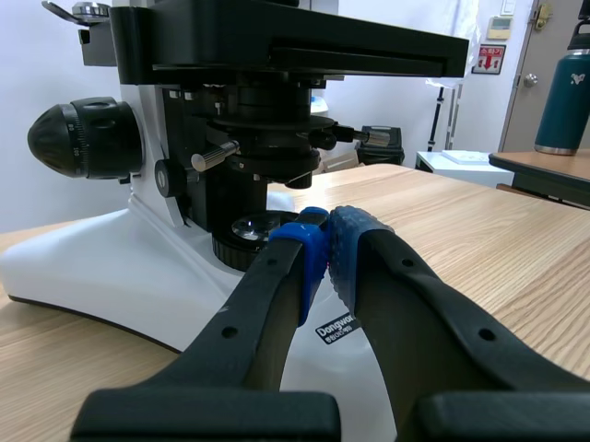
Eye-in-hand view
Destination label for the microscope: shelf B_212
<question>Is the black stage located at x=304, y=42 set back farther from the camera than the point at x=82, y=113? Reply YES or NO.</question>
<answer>NO</answer>
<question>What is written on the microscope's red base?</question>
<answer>The microscope's base is white, not red, and its label reads "Dongwon".</answer>
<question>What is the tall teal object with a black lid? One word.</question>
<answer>Bottle</answer>
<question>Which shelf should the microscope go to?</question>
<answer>Shelf B_212</answer>
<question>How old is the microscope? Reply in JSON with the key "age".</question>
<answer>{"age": "can't tell from the photo"}</answer>
